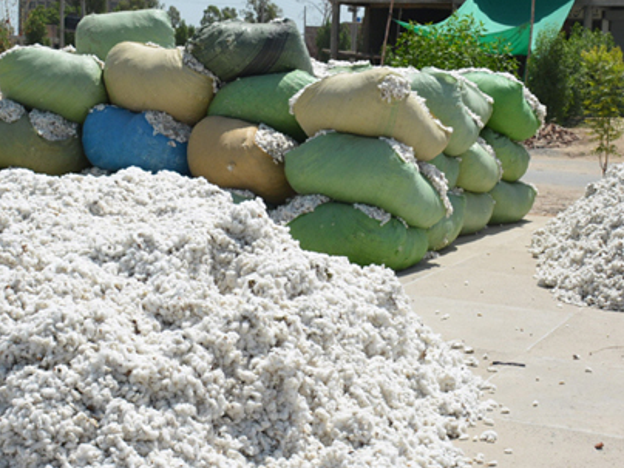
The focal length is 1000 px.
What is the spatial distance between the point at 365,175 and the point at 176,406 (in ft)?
10.9

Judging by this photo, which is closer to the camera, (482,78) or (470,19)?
(482,78)

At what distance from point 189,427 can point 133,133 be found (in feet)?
13.6

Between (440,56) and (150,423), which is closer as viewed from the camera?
(150,423)

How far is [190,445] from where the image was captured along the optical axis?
3.17m

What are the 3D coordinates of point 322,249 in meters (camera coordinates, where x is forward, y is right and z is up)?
(6.33, 0.06, -0.10)

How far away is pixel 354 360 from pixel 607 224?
11.8ft

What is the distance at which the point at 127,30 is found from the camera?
767 cm

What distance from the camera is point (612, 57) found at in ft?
49.8

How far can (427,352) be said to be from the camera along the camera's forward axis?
4.42m

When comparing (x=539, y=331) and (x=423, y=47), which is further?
(x=423, y=47)

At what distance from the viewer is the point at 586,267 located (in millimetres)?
6510

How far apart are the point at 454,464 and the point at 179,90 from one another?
13.5 feet

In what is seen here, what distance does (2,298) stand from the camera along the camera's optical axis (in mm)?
3460

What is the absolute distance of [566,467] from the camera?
143 inches

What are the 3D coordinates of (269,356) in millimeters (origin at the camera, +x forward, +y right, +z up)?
(3501, -148, -426)

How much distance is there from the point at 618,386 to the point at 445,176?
2.98m

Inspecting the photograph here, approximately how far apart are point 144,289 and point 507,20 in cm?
2393

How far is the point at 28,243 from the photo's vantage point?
12.7 ft

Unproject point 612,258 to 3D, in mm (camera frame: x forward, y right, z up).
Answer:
(6435, 1931, -159)

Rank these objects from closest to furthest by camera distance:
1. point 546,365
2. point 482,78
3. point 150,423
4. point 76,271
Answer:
1. point 150,423
2. point 76,271
3. point 546,365
4. point 482,78

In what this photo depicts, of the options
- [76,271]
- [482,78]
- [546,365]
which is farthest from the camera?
[482,78]

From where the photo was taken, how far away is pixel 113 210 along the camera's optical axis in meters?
4.46
